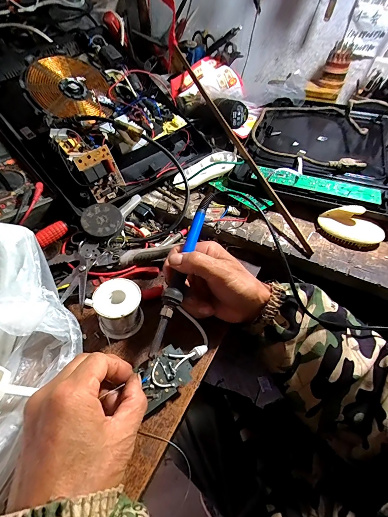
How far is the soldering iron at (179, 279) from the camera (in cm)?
30.0
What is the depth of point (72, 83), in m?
0.465
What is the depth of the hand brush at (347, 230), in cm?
39.4
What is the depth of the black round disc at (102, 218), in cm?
38.1
